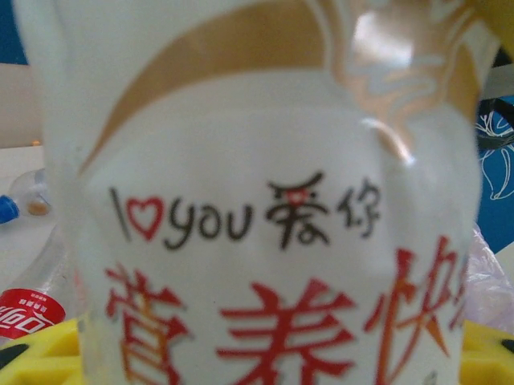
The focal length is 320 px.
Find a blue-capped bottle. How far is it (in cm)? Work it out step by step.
Pixel: (26, 200)
Opposite edges: (18, 176), (26, 215)
Apparent span = sqrt((26 - 18)**2 + (215 - 176)**2) = 40 px
Real span ~ 5.2 cm
Depth = focal length * real span / apparent span = 320 * 5.2 / 40 = 41.6 cm
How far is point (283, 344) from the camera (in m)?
0.049
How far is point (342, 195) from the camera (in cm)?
4.8
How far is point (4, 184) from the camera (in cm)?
43.8
